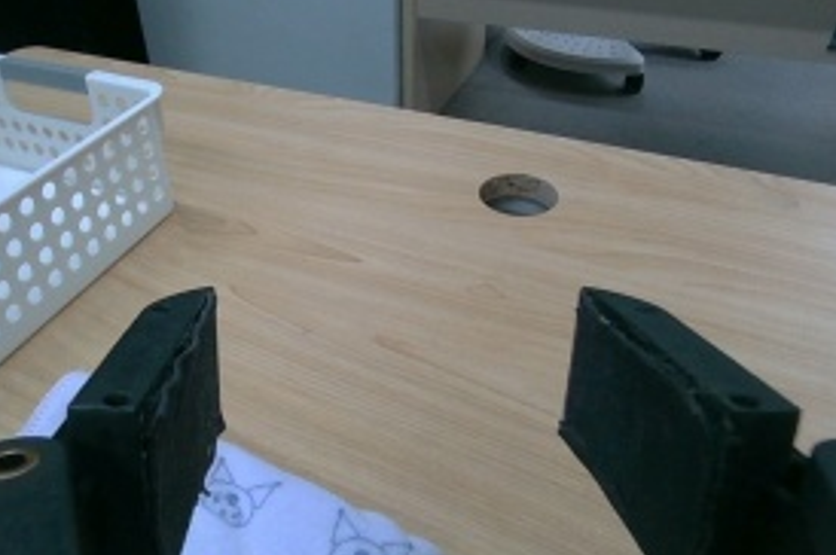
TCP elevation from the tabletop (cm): 15.8
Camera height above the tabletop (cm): 23.7
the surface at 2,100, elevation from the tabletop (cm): 5.4
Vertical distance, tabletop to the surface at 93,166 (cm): 6.6
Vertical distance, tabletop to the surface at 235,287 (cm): 0.0
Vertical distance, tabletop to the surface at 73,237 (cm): 3.7
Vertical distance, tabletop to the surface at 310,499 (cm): 2.9
